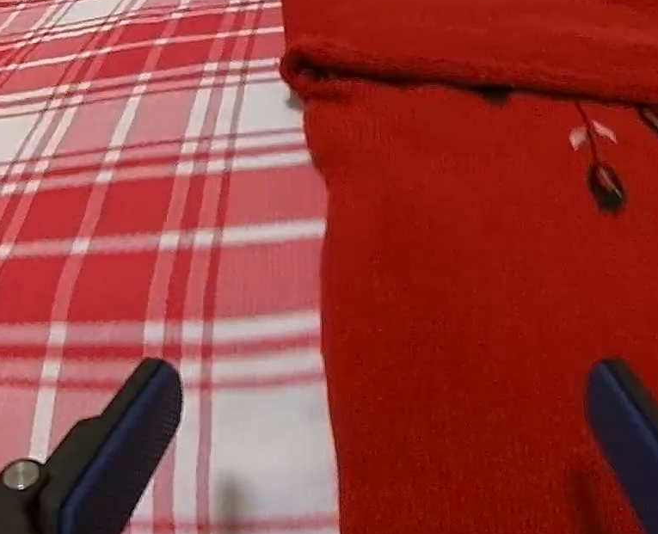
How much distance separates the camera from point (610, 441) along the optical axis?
94mm

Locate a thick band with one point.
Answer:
(532,35)

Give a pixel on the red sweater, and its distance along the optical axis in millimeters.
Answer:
(525, 284), 169 millimeters

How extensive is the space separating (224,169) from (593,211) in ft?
0.506

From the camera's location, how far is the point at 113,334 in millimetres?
172

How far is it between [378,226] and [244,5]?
0.230 metres

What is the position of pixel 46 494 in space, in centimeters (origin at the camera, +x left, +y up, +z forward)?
(4.5, -3.7, 7.0)

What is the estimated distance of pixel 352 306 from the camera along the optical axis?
0.550 ft

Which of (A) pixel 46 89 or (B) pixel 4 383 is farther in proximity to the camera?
(A) pixel 46 89

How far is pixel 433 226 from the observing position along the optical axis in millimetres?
184

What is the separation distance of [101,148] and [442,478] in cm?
20.7

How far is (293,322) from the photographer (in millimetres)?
174

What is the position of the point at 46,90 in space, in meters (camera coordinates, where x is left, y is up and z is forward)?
(0.173, 0.101, 0.272)

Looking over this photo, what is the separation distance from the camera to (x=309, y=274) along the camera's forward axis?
18.5cm

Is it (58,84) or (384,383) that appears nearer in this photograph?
(384,383)

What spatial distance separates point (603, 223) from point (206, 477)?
16.7cm

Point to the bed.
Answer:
(9, 165)

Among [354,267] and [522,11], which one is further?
[522,11]

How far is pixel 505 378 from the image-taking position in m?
0.150

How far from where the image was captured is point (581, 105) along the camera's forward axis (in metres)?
0.230
